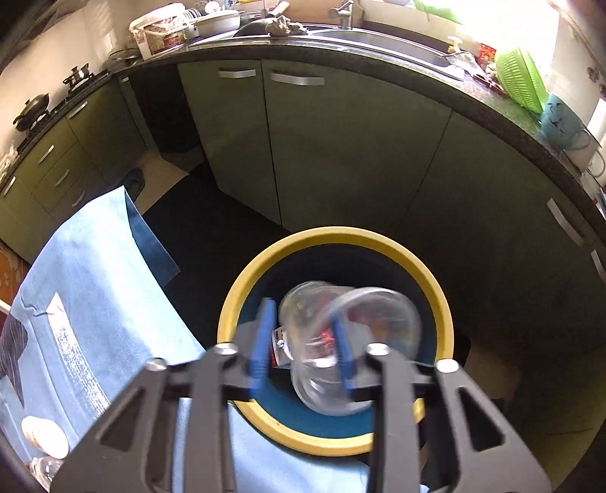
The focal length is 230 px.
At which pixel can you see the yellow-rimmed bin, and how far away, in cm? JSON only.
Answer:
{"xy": [336, 242], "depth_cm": 25.9}

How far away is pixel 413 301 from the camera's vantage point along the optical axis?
243mm

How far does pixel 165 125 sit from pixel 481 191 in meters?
1.278

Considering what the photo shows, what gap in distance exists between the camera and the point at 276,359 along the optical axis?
270 mm

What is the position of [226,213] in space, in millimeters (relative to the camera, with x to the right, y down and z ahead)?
(-351, -167, 1061)

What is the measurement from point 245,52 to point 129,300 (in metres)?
0.540

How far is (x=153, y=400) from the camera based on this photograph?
0.049 meters

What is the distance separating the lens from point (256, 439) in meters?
0.138

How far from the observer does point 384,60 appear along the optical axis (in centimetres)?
26.4

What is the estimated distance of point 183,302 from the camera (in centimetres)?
85.8

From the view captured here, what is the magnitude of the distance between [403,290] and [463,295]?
485 mm

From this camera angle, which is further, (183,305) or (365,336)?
(183,305)

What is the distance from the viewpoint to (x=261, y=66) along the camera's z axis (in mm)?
404

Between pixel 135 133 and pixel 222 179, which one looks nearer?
pixel 222 179

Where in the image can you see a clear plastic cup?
[310,357]

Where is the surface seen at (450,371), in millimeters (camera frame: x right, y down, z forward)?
(53, 43, 61)

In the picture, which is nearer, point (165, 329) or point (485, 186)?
point (165, 329)

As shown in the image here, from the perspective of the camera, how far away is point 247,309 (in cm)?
23.1

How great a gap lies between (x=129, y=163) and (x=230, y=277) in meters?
1.287

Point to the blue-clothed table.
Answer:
(87, 303)
